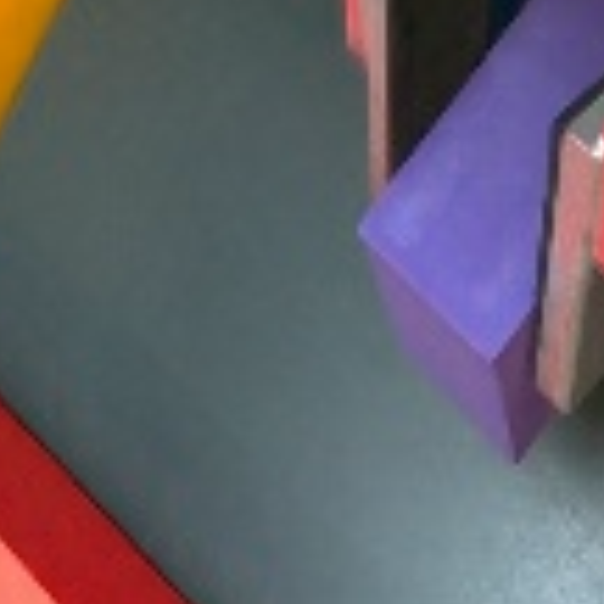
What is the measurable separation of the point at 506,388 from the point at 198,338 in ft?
0.421

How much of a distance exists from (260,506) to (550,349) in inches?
4.80

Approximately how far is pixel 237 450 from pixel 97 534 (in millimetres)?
41

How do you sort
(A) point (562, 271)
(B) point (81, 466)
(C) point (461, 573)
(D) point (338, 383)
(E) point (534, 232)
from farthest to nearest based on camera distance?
(B) point (81, 466) > (D) point (338, 383) > (C) point (461, 573) > (E) point (534, 232) > (A) point (562, 271)

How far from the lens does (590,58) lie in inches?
6.36

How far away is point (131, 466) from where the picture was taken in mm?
265

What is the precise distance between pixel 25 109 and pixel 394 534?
16.4cm

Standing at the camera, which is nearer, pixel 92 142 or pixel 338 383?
pixel 338 383

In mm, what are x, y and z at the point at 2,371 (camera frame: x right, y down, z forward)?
(-92, 17, 291)

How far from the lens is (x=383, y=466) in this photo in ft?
0.756

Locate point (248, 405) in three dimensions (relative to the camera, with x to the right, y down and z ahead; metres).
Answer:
(-0.014, 0.022, 0.251)

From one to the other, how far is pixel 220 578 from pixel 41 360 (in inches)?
3.22

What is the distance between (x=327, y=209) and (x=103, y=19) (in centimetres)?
9.5

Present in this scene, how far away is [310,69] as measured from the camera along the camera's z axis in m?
0.261

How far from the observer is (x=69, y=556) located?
22.4cm

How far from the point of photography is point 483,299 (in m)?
0.147

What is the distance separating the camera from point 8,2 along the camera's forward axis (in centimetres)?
29.3

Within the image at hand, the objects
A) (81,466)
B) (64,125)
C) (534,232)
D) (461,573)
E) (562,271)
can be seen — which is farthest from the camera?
(64,125)

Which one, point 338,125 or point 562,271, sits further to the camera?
point 338,125

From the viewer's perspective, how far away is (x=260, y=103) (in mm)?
267

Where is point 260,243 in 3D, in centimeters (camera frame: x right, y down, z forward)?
(-1.1, -1.2, 25.9)

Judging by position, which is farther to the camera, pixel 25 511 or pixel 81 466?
pixel 81 466

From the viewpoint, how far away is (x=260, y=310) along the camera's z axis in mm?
255
